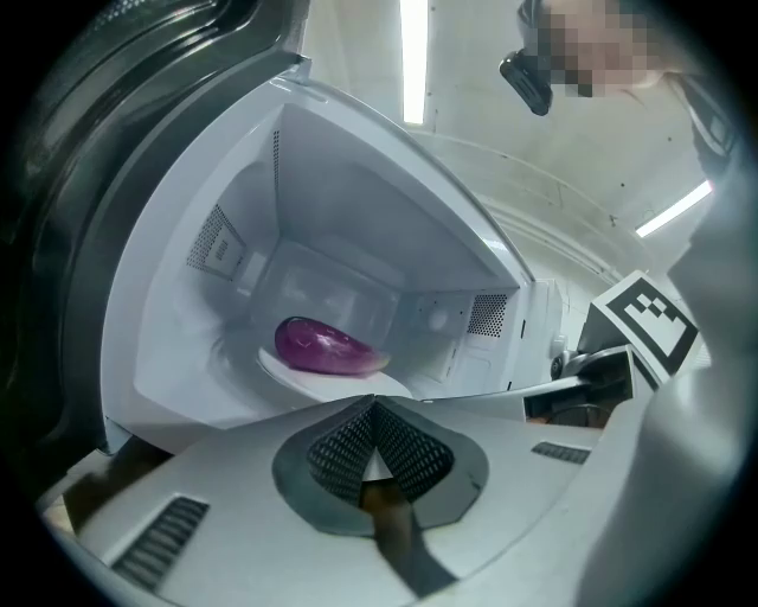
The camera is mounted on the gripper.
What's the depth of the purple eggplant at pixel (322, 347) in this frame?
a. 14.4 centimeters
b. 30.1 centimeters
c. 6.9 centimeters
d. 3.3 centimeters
a
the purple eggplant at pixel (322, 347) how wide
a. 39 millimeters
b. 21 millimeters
a
